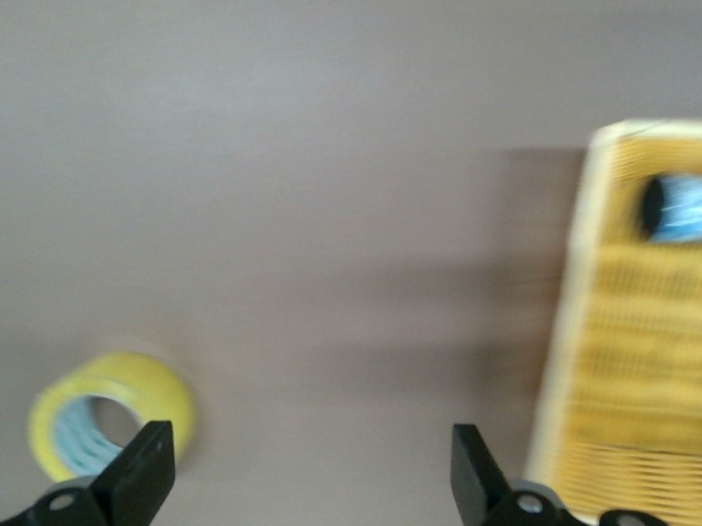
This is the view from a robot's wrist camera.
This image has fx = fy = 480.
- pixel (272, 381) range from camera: 15.8 inches
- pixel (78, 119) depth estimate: 14.7 inches
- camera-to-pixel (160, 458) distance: 5.5 inches
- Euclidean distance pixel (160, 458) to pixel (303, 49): 12.1 inches
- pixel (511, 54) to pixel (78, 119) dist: 13.3 inches
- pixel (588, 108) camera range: 13.7 inches
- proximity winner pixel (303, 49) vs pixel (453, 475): pixel (453, 475)
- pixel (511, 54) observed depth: 13.6 inches
